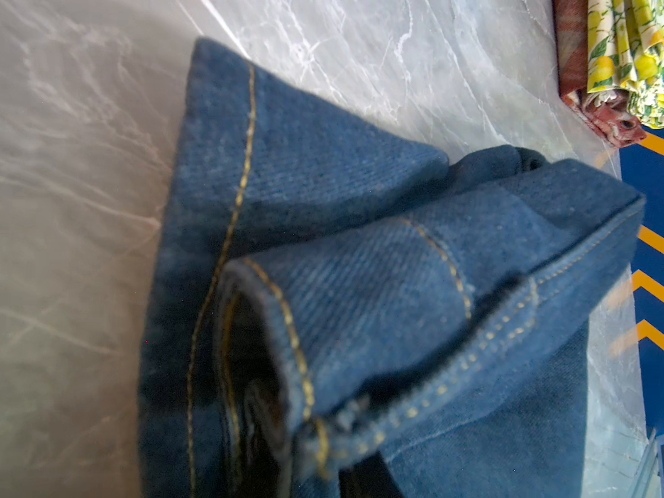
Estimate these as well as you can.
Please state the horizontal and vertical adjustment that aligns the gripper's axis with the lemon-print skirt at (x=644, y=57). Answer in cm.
It's 31.5 cm to the right and 11.7 cm up.
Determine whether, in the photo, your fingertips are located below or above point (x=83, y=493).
In the photo, the fingertips are above point (x=83, y=493).
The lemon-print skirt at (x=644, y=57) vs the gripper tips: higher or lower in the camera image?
In the camera image, the lemon-print skirt at (x=644, y=57) appears higher than the gripper tips.
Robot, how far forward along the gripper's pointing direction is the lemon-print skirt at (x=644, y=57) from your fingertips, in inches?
The lemon-print skirt at (x=644, y=57): 9.7 in.
